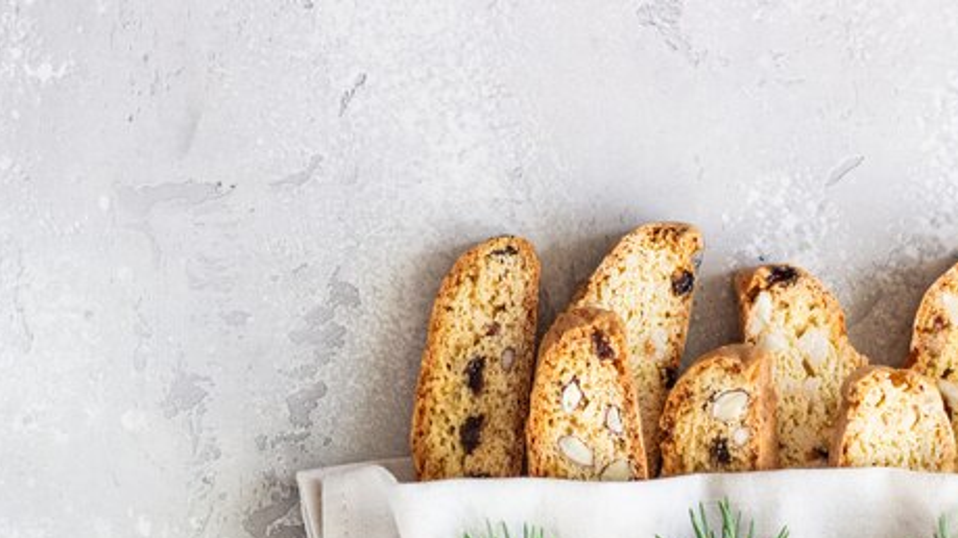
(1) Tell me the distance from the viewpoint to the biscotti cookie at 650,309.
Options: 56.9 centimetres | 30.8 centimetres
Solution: 56.9 centimetres
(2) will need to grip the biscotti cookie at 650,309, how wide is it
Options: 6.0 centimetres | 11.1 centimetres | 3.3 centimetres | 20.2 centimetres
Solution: 3.3 centimetres
